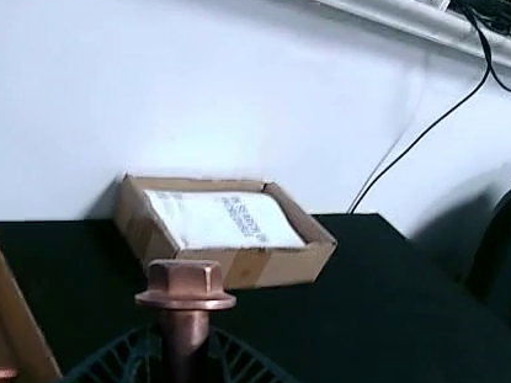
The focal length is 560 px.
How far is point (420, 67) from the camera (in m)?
0.617
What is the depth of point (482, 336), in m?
0.608
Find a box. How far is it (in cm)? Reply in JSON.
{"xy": [248, 267], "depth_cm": 48.1}
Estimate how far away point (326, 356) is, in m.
0.475
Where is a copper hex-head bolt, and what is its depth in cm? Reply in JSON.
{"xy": [185, 290], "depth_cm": 12.1}
